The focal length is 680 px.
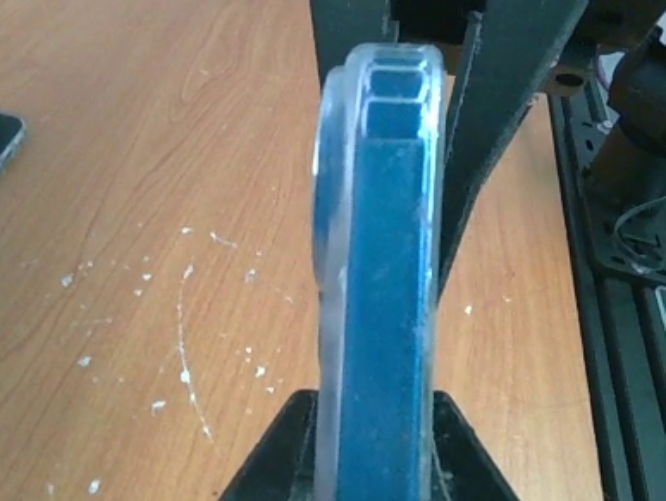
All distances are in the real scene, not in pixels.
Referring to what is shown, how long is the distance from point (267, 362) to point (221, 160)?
173 mm

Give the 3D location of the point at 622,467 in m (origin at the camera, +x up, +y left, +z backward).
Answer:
(-0.122, -0.163, -0.385)

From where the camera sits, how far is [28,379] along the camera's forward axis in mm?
349

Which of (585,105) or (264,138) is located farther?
(585,105)

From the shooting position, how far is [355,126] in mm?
63

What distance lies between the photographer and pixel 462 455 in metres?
0.074

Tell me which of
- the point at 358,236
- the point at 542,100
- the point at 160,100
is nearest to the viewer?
the point at 358,236

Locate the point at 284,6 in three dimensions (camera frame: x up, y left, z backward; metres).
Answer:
(0.252, 0.050, -0.677)

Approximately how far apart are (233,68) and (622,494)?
1.421 ft

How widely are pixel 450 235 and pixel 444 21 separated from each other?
0.205 ft

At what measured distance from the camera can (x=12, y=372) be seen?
1.149ft

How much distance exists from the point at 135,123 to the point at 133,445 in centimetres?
25.5

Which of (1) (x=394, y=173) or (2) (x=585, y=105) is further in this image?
(2) (x=585, y=105)

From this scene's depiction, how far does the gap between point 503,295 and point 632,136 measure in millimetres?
169

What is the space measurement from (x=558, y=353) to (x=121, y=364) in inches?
10.48

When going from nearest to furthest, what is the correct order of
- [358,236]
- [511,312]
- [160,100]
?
[358,236], [511,312], [160,100]

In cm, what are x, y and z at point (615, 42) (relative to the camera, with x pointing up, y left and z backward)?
(5.4, -7.4, -16.9)

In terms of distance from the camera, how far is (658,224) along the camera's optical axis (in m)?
0.533

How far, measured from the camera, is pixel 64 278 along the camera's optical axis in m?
0.395

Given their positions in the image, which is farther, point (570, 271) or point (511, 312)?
point (570, 271)

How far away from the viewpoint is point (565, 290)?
18.80 inches

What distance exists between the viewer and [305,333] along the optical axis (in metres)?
0.405

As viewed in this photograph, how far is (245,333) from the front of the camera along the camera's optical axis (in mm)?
396
